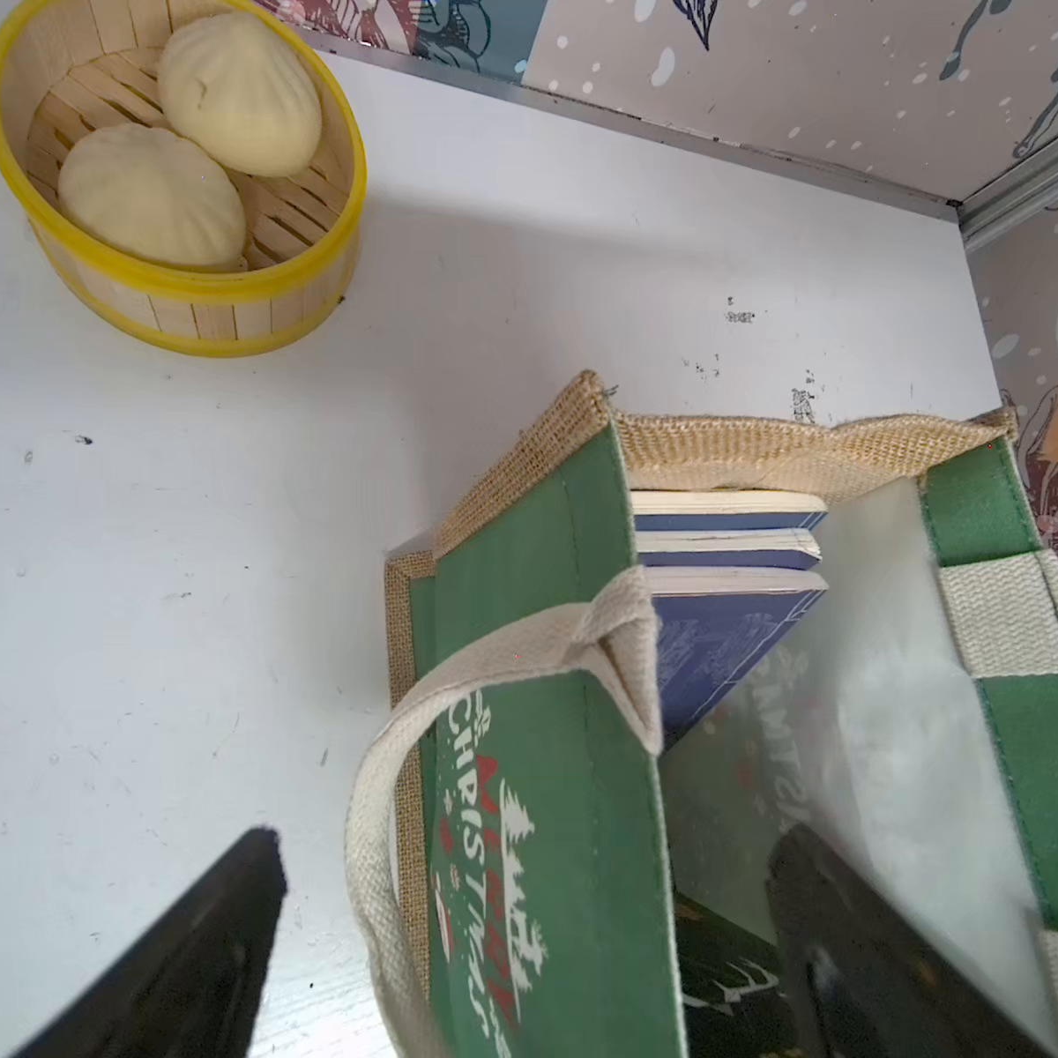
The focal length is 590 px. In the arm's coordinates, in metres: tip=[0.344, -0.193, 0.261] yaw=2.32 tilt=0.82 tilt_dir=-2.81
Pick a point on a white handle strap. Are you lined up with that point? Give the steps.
White handle strap: pixel (599, 637)
Where the gripper would land if lowered vertically: (400, 781)
Error right in the image ≈ 0.028 m
Error up in the image ≈ 0.035 m
Image right, in the arm's axes = (cos(yaw), sin(yaw)) = (cos(2.32), sin(2.32)) = (-0.681, 0.732)
Image up, in the arm's axes = (-sin(yaw), cos(yaw)) = (-0.732, -0.681)
Move = error right · image right + error up · image up = 0.028 · (-0.681, 0.732) + 0.035 · (-0.732, -0.681) = (-0.045, -0.003) m
Target = tip + move = (0.344, -0.193) + (-0.045, -0.003) = (0.299, -0.196) m
Distance to move = √((-0.045)² + (-0.003)²) = 0.045 m
Lined up (within 0.02 m)? 0.045 ≥ 0.02, so no
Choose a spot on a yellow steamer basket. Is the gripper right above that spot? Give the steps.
Yellow steamer basket: pixel (70, 68)
Where the gripper would land if lowered vertically: (400, 781)
Error right in the image ≈ -0.159 m
Error up in the image ≈ 0.312 m
Image right, in the arm's axes = (cos(yaw), sin(yaw)) = (cos(2.32), sin(2.32)) = (-0.681, 0.732)
Image up, in the arm's axes = (-sin(yaw), cos(yaw)) = (-0.732, -0.681)
Move = error right · image right + error up · image up = -0.159 · (-0.681, 0.732) + 0.312 · (-0.732, -0.681) = (-0.120, -0.329) m
Target = tip + move = (0.344, -0.193) + (-0.120, -0.329) = (0.224, -0.522) m
Distance to move = √((-0.120)² + (-0.329)²) = 0.350 m
Lined up (within 0.02 m)? 0.350 ≥ 0.02, so no
